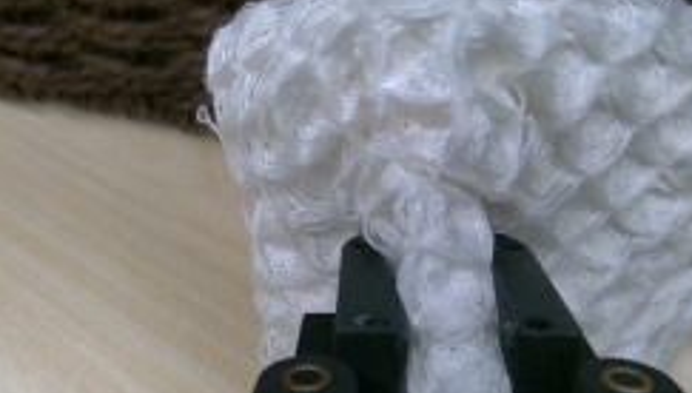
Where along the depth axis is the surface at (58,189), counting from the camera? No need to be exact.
Approximately 0.15 m.
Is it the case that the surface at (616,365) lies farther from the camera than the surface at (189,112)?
No.
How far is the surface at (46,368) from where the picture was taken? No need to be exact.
The camera is 0.13 m from the surface at (46,368).
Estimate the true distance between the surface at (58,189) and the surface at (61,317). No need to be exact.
The distance is about 0.03 m.
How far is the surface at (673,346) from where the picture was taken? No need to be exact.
Around 0.12 m.
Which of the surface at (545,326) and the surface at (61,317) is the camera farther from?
The surface at (61,317), it's more distant.
